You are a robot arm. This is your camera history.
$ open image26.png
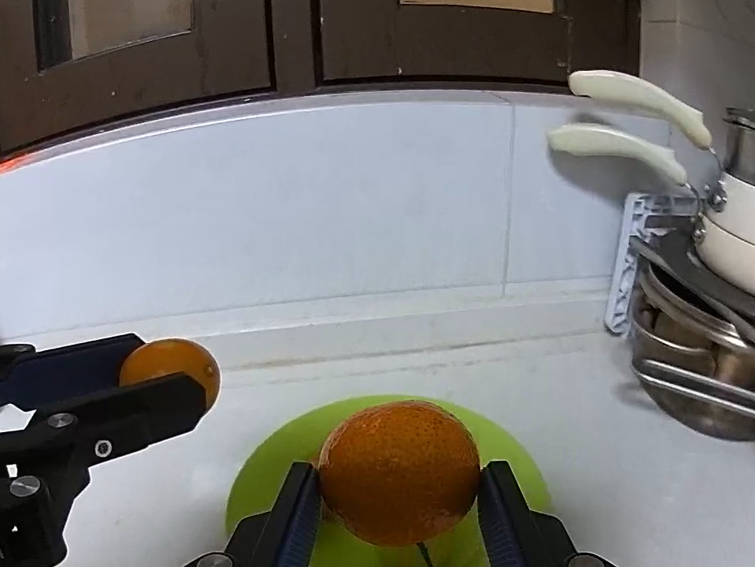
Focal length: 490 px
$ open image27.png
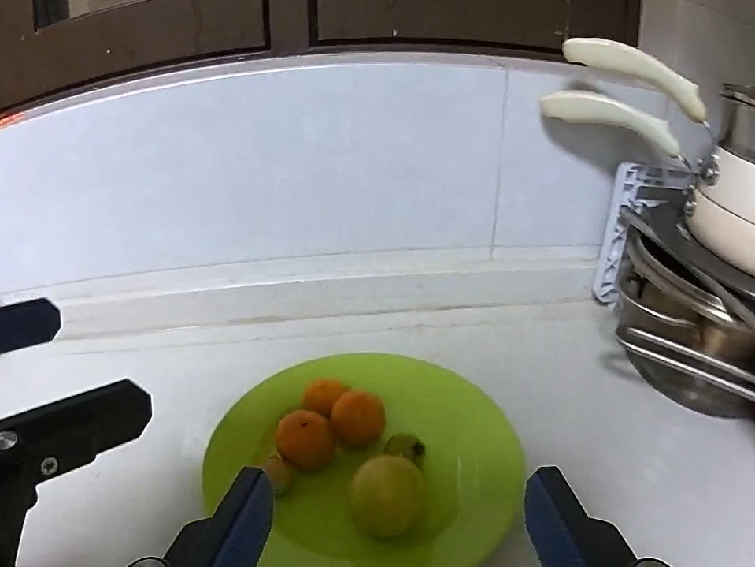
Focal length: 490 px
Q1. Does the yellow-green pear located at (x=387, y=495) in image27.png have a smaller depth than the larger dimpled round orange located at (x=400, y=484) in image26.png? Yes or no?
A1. no

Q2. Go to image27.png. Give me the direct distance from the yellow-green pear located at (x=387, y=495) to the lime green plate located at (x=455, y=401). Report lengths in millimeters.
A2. 124

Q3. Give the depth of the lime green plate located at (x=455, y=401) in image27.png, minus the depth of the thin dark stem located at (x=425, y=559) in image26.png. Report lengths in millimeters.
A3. 114

